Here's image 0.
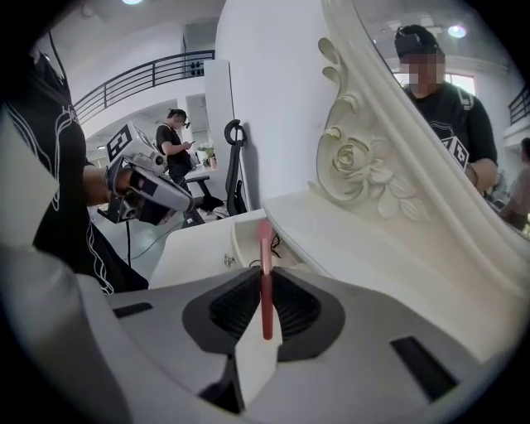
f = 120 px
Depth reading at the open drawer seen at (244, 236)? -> 10.5in
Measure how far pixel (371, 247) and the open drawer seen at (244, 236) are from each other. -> 9.1in
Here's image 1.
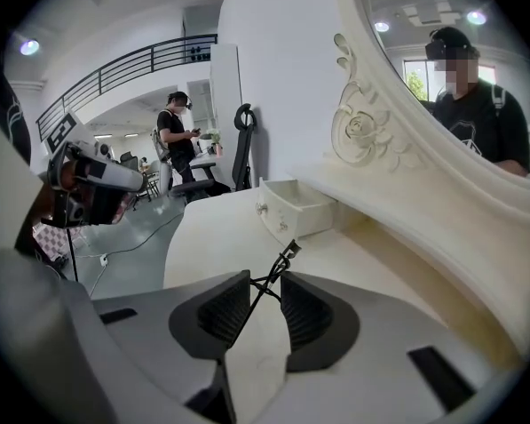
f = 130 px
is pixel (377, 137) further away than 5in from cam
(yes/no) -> yes
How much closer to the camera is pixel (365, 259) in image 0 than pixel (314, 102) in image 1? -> 9.0in
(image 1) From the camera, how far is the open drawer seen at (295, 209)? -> 7.4in
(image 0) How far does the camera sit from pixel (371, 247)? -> 5.5in
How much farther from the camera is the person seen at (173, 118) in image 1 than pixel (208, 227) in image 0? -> 32.2in
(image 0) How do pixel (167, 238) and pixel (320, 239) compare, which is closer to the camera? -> pixel (320, 239)
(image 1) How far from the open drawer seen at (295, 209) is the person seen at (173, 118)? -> 72.0in
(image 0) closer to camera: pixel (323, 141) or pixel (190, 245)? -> pixel (323, 141)
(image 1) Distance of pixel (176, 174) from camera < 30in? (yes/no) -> no
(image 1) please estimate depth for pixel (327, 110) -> 12.4in
